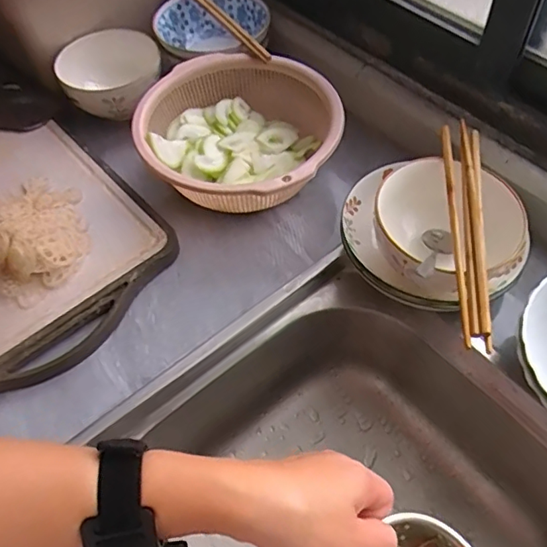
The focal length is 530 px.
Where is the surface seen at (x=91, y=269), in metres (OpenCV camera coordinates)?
(-0.182, -0.004, 0.530)

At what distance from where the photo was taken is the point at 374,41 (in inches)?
23.85

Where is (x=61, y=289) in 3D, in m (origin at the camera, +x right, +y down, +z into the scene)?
(-0.208, 0.016, 0.523)

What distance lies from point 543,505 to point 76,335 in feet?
1.57

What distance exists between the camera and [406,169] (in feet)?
1.60

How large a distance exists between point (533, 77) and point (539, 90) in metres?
0.01

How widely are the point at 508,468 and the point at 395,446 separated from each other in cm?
11.8

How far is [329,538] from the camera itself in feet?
0.91

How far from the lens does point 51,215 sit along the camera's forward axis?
548 mm

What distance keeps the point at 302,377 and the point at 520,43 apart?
0.39 m

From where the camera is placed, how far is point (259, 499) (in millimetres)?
273

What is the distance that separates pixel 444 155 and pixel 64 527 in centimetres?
41.8

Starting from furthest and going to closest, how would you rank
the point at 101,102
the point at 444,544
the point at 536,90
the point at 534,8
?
1. the point at 101,102
2. the point at 536,90
3. the point at 534,8
4. the point at 444,544

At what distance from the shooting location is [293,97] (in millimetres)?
669

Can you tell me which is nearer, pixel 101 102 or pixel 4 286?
pixel 4 286

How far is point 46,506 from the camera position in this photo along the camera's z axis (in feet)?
0.83

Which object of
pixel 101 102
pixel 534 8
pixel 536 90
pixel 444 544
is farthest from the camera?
pixel 101 102

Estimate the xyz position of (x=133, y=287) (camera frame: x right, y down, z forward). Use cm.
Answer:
(-14.0, 1.4, 53.1)

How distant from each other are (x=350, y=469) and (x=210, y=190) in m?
0.30

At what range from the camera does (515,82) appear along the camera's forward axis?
50.7 cm

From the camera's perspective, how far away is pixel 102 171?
0.61m

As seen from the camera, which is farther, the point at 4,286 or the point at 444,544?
the point at 4,286

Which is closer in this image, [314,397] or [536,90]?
[536,90]
